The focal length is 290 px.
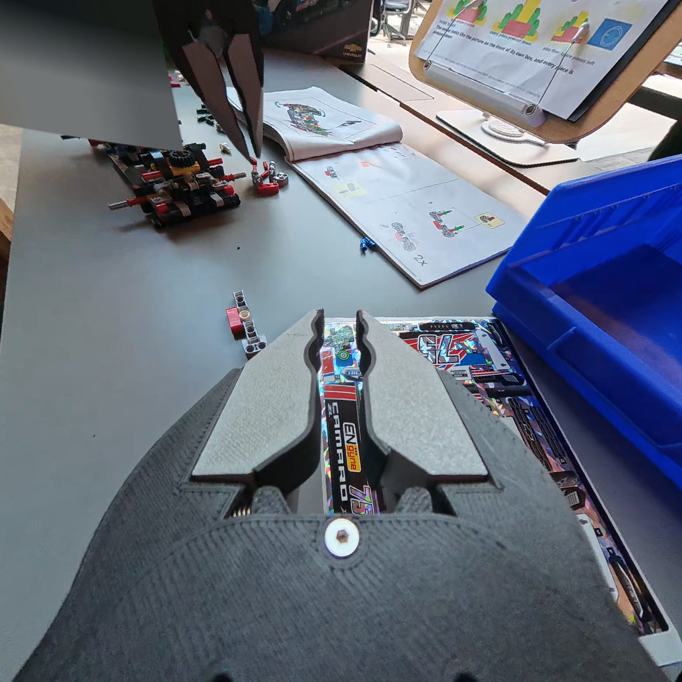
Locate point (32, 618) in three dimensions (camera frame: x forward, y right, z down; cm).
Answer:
(11.8, -12.7, 11.4)

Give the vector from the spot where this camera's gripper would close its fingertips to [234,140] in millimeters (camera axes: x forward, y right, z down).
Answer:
(167, -119, -210)

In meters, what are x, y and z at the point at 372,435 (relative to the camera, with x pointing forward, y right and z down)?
(0.073, 0.008, 0.024)

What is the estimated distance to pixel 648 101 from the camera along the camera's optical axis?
3.817 ft

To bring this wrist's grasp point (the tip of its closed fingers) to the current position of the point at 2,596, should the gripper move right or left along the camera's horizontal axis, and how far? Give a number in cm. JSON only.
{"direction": "left", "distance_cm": 14.2}

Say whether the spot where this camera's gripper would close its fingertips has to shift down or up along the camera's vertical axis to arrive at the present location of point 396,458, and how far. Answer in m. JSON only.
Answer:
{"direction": "down", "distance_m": 0.042}

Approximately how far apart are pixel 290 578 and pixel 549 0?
2.008 ft

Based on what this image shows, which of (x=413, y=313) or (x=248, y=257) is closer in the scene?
(x=413, y=313)

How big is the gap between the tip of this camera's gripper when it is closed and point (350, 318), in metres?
0.077

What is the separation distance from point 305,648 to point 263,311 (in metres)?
0.205

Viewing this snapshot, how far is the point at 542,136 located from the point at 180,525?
0.524 meters

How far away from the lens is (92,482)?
0.147 m

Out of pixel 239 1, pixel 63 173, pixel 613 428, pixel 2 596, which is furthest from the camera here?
pixel 63 173

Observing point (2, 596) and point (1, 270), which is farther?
point (1, 270)

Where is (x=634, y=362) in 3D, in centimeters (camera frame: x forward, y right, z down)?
(16.2, 16.6, 1.2)

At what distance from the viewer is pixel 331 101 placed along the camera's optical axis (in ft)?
1.642

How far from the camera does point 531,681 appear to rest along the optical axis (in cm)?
3.6

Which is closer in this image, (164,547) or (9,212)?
(164,547)

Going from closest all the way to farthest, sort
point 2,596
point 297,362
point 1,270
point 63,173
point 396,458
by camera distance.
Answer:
point 396,458
point 297,362
point 2,596
point 63,173
point 1,270

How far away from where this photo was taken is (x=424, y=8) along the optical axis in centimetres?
448.1

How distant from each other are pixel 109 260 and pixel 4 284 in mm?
1212

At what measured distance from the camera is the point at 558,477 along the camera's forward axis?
17.1 cm

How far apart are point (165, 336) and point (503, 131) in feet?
2.012

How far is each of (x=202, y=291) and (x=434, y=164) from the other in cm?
36.1

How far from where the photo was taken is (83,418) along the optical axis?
0.166m

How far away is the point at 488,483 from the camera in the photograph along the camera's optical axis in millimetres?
63

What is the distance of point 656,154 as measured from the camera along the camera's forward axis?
4.576ft
